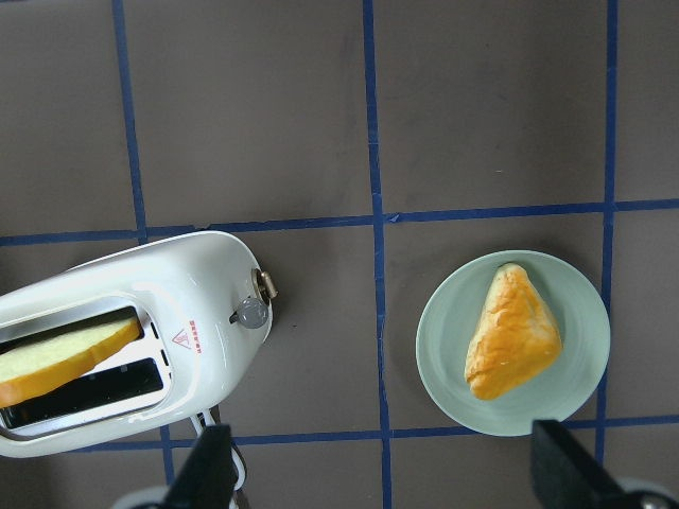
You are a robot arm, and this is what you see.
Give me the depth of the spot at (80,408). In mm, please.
381

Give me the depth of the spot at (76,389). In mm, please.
390

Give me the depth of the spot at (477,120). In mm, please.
494

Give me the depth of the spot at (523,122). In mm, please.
494

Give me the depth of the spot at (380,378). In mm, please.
540

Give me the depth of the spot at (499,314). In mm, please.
491

